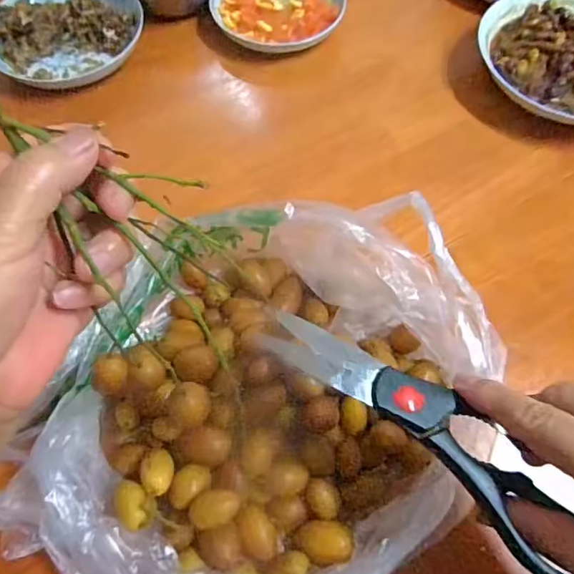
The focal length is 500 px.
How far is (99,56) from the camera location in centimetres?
54.7

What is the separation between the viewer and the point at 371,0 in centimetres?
60.7

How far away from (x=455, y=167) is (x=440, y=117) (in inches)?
2.50

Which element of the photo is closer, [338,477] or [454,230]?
[338,477]

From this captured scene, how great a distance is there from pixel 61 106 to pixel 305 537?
1.444 ft

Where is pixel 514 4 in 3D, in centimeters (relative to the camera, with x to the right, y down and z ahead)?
(25.0, -31.3, 54.8)

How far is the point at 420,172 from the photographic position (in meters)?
0.487

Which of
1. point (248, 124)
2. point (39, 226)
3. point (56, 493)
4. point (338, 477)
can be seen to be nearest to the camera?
point (39, 226)

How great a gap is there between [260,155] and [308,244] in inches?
6.49

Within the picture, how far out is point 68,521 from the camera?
0.294m

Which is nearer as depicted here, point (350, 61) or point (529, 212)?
point (529, 212)

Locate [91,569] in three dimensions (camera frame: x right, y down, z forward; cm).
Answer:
(-11.4, 16.3, 29.2)

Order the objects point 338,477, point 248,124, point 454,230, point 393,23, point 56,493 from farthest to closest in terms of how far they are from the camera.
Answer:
point 393,23 > point 248,124 > point 454,230 > point 338,477 > point 56,493

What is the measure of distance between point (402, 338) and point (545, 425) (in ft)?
0.549

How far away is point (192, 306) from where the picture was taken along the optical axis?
1.308ft

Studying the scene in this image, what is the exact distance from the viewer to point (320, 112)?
52.5 centimetres

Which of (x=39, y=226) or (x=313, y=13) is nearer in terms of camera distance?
(x=39, y=226)

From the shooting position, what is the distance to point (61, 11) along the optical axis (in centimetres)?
54.3

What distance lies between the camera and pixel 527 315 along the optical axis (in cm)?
41.7

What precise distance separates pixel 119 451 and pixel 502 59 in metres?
0.523

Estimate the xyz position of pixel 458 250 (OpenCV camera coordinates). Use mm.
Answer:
(153, -34, 453)

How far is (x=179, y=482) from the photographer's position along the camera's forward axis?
1.070ft

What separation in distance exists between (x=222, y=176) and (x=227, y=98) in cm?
11.3
